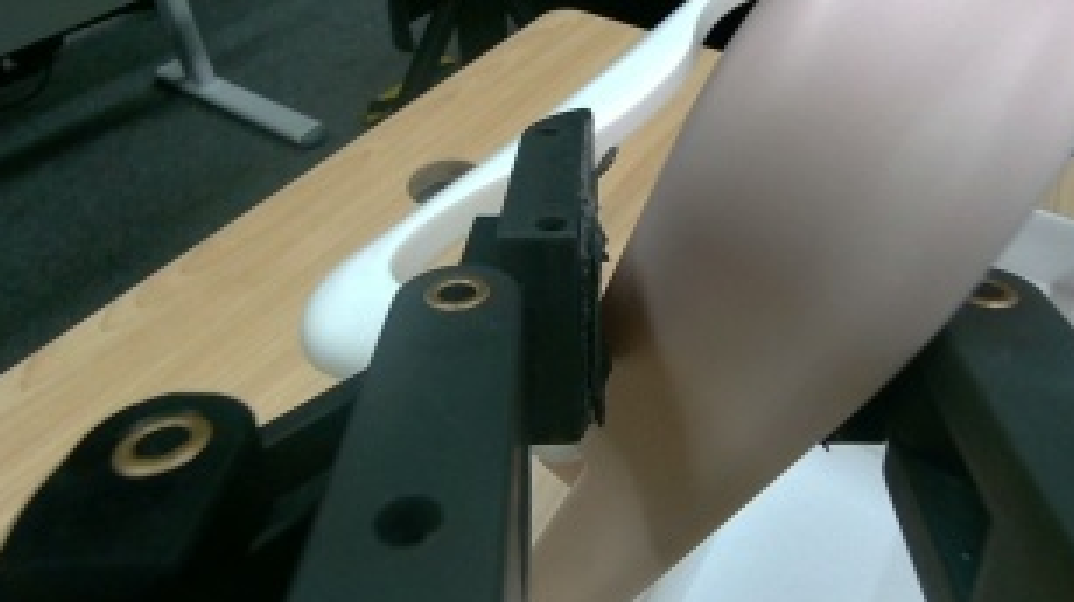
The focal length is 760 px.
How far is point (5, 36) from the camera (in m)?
1.40
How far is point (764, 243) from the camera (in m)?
0.07
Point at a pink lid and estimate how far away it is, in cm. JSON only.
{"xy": [911, 127], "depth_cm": 6.3}
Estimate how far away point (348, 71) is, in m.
1.79
